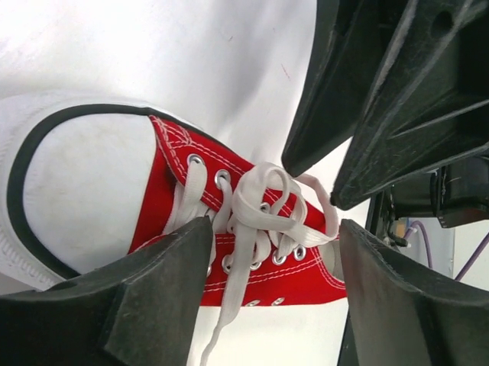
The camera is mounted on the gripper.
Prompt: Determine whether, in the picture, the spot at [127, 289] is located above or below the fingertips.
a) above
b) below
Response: b)

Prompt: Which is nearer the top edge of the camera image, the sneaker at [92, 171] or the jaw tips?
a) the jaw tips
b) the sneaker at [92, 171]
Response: b)

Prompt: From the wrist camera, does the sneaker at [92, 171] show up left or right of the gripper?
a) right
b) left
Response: b)

